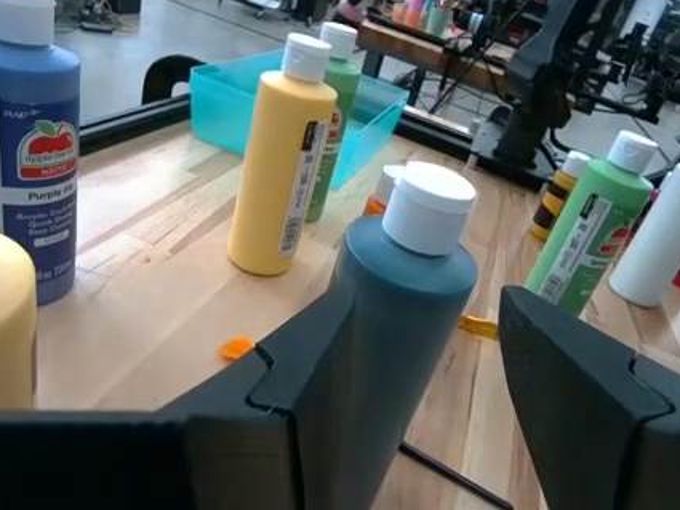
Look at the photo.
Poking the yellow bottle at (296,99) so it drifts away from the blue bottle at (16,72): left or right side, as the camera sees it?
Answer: left
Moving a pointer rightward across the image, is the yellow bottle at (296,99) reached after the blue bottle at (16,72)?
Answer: yes
